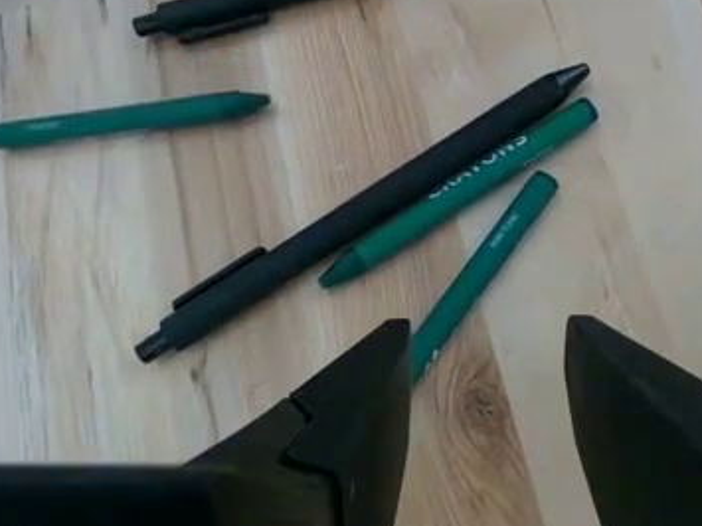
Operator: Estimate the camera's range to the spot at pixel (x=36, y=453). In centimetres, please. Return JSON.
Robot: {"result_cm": 18.4}
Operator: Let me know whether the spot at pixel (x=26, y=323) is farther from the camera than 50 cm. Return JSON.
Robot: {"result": false}
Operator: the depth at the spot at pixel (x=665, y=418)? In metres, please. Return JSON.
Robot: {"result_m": 0.067}
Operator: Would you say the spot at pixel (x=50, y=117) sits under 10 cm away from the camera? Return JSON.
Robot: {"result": false}
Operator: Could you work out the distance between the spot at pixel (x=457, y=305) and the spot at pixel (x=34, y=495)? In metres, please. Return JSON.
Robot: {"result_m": 0.134}
